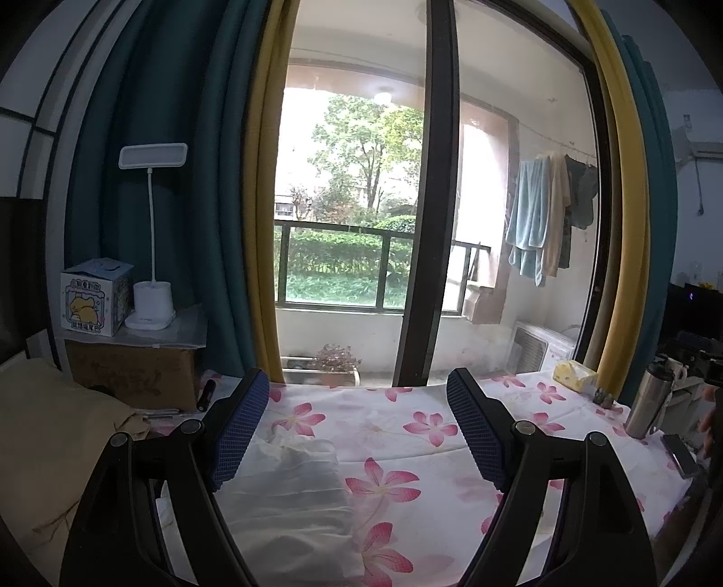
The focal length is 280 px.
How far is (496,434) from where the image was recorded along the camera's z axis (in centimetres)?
7.4

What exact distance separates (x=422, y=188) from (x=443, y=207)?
0.217 feet

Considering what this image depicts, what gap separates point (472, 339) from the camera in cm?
222.3

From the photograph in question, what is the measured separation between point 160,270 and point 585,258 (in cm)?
203.6

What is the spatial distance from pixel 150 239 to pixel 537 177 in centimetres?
179.8

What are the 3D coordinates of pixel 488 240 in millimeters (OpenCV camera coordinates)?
(1086, -469, 2120)

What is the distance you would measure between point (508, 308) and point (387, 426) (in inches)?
84.80

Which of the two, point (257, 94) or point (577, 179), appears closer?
point (257, 94)

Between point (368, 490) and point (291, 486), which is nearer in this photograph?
point (291, 486)

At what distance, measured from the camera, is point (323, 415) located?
1.564 ft

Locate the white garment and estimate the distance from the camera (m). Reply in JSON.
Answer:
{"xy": [289, 492], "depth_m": 0.242}

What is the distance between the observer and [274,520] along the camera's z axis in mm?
205

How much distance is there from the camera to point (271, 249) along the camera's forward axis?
0.441m

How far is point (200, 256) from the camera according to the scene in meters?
0.429

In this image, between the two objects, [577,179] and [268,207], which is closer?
[268,207]

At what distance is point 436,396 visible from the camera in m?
0.583

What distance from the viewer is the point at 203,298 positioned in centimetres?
46.9

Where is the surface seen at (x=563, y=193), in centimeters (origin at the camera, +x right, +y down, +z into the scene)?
(115.7, -58.2, 118.1)
